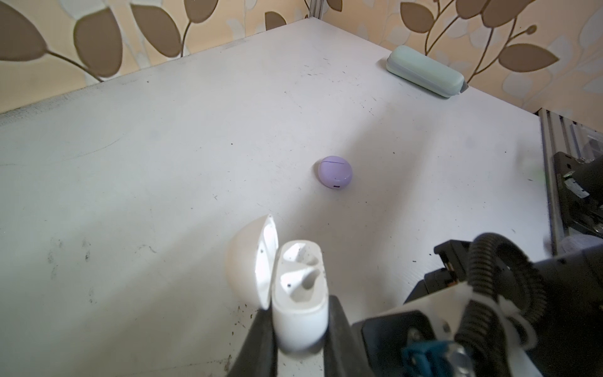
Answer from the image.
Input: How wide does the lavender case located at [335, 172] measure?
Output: 5.2 cm.
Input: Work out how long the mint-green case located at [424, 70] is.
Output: 18.7 cm.
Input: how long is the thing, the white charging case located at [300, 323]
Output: 4.9 cm.
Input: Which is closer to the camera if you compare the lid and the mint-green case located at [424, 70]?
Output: The lid.
